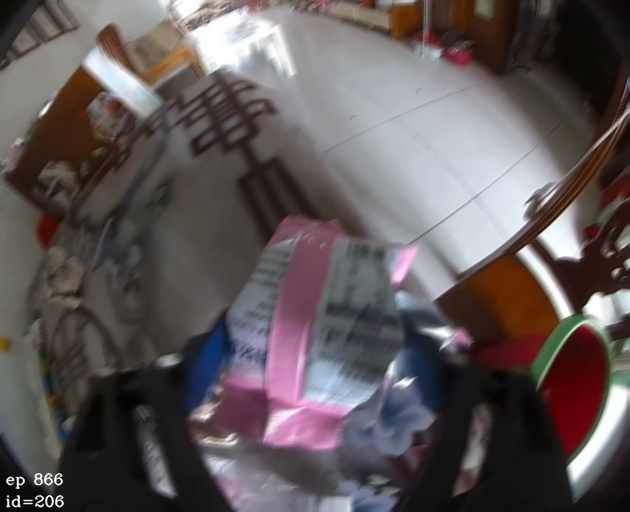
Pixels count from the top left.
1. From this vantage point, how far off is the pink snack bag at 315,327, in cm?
Roughly 8.1 cm.
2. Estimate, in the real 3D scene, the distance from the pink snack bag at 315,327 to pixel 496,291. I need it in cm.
Roughly 46.6 cm.
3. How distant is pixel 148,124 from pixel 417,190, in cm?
Roughly 98.1 cm.
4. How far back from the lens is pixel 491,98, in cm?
Roughly 104.0 cm.
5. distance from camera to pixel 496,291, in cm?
Roughly 37.2 cm.
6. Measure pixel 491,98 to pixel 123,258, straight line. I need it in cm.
Roughly 189.1 cm.
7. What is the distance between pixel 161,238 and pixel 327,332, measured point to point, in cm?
Roughly 19.9 cm.
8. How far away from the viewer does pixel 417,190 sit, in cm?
Roughly 95.8 cm.
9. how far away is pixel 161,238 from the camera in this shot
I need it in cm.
Roughly 20.3 cm.
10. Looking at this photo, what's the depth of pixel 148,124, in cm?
Roughly 29.6 cm.
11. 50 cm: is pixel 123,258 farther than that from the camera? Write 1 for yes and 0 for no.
0
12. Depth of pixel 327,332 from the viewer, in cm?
Roughly 8.0 cm.
